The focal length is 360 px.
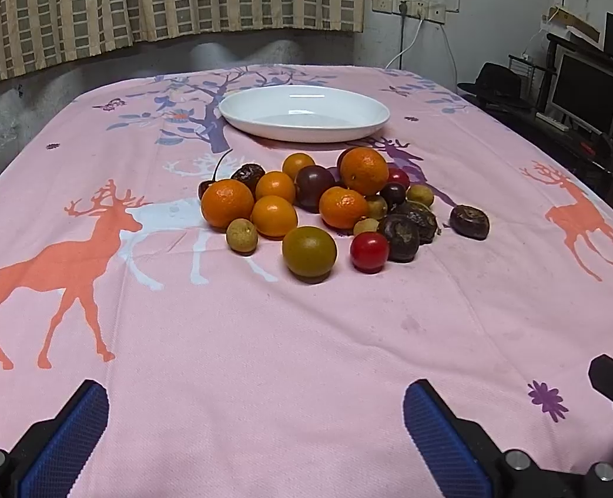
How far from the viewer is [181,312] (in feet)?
0.76

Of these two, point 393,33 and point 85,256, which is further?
point 393,33

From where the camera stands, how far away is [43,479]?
0.169ft

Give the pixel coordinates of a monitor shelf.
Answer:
[562, 46]

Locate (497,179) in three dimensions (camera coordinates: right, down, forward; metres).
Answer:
(0.261, -0.098, 0.438)

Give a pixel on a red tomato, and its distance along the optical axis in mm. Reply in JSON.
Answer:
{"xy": [369, 251], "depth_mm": 265}

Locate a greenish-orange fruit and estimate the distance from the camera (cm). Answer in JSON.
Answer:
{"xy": [308, 253], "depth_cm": 25.4}

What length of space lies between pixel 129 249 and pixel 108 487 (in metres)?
0.20

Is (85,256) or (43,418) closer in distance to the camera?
(43,418)

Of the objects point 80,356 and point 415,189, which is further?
point 415,189

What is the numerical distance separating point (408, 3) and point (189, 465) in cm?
158.0

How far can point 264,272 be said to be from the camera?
27.1 centimetres

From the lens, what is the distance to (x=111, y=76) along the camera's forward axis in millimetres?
1056

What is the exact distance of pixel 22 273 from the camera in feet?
0.80

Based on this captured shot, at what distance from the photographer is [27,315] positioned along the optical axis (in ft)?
0.70

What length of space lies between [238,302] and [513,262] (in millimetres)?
250

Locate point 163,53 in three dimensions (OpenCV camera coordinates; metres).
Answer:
(-0.475, -0.710, 1.074)

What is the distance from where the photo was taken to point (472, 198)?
388mm

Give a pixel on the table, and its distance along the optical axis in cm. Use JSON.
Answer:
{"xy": [201, 367], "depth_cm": 19.7}

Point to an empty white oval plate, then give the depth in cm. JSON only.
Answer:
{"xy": [304, 113], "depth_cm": 56.8}

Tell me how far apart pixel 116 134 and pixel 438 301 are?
19.66 inches

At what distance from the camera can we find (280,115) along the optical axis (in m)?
0.55
